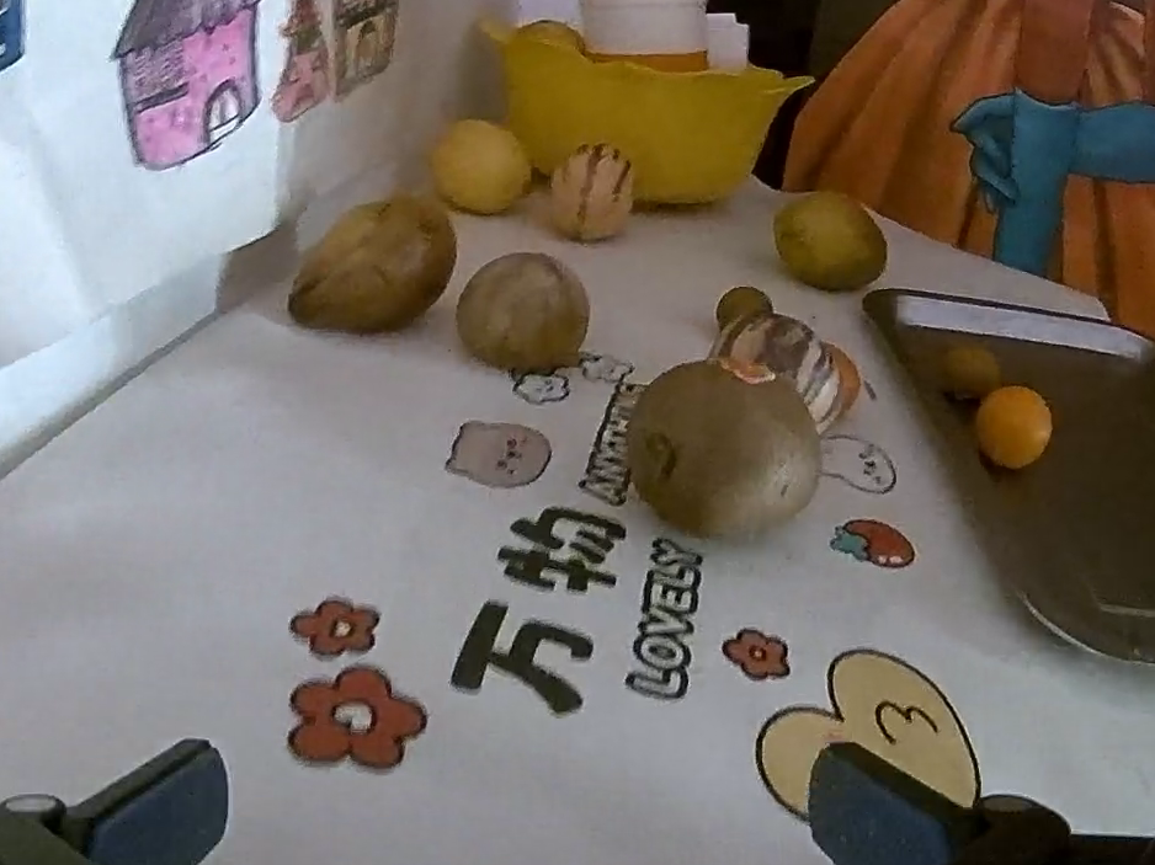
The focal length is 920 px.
Operator: will need to grip the brown oval fruit at pixel x=725, y=449, how wide is it
Reply in plain English.
Robot: I'd put it at 5.7cm.
Operator: how wide the tan round fruit at pixel x=526, y=310 is? Reply in plain English.
Robot: I'd put it at 5.1cm.
Operator: Which one is closer to the lens, the yellow basket or the brown oval fruit at pixel x=725, y=449, in this image? Reply in plain English.
Robot: Pretty sure it's the brown oval fruit.
